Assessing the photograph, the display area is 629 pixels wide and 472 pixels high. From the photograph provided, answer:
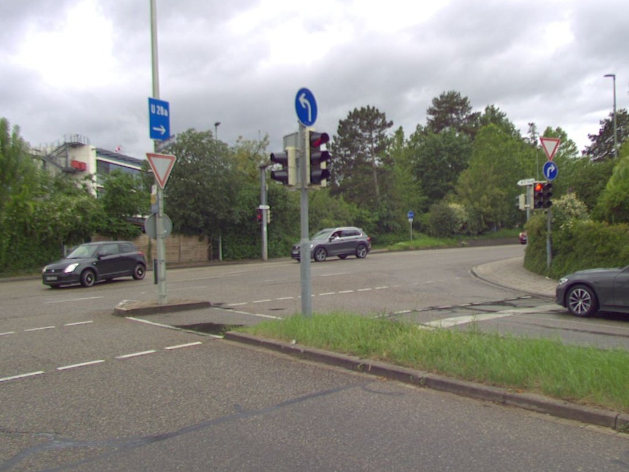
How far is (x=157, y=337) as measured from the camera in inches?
391

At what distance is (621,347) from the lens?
7.97 metres

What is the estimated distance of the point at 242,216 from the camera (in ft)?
125

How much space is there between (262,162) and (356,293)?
28802 mm

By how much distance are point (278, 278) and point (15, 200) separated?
681 inches

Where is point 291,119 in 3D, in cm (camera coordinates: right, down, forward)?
(-34, -175, 906)

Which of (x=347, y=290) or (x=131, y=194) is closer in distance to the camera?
(x=347, y=290)

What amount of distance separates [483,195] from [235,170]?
80.5ft

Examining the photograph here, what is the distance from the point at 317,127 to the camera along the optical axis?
30.5ft

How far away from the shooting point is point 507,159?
181ft

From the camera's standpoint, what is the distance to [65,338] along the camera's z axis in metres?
10.5

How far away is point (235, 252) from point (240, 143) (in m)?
10.3

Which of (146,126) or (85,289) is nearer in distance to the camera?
(146,126)

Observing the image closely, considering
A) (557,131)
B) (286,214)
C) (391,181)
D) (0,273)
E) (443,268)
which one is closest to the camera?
(443,268)

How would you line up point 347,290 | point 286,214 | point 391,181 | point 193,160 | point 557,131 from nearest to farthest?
point 347,290
point 193,160
point 286,214
point 557,131
point 391,181

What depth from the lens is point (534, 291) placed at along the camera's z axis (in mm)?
16348

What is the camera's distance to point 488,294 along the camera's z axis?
16.4 meters

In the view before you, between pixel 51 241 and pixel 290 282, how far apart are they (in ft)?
57.0

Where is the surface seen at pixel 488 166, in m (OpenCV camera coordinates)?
(17.67, -6.88, 57.75)

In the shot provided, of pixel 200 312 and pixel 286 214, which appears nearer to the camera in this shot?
pixel 200 312

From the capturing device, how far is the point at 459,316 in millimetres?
11617

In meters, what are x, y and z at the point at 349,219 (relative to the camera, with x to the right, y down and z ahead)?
(3.19, -1.45, 50.69)

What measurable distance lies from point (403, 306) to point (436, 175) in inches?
2549
